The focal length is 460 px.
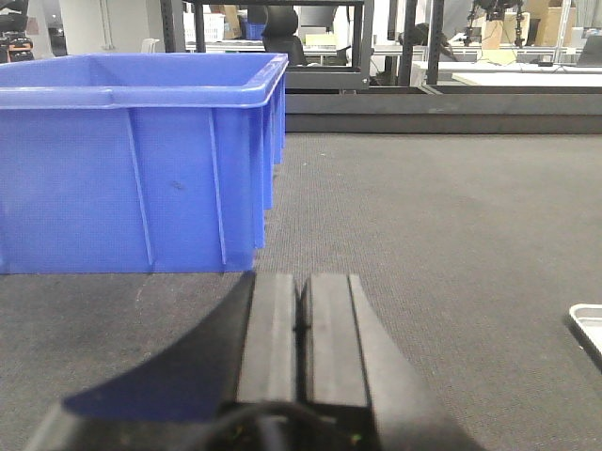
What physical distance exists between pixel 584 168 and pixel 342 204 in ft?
1.49

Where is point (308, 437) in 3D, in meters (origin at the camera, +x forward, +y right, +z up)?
(0.069, 0.003, -0.034)

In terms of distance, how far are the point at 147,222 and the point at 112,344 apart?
10.6 centimetres

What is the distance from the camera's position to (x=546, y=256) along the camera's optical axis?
1.543 feet

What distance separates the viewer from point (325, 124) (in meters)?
1.04

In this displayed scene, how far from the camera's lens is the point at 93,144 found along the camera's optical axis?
1.190 feet

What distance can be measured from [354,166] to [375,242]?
0.966 feet

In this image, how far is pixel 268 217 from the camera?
557 mm

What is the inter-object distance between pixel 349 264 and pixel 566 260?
0.21m

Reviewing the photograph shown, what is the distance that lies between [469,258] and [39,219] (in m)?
0.40

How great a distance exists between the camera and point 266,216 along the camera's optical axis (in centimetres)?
56.1

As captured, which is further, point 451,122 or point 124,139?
point 451,122

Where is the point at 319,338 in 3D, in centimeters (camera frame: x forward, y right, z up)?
(8.7, 0.5, -2.5)

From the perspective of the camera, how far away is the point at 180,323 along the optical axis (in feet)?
1.15

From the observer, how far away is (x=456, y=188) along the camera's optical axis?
26.44 inches

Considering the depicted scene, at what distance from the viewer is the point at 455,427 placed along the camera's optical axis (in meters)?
0.07

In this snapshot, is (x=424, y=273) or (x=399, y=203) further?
(x=399, y=203)

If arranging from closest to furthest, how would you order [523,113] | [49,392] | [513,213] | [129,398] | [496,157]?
[129,398] → [49,392] → [513,213] → [496,157] → [523,113]

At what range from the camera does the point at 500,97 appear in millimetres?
1006

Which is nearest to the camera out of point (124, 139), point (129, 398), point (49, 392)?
point (129, 398)

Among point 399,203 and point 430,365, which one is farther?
point 399,203

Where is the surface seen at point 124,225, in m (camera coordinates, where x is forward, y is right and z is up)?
(0.395, -0.141, -0.017)

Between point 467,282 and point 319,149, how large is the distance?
509mm
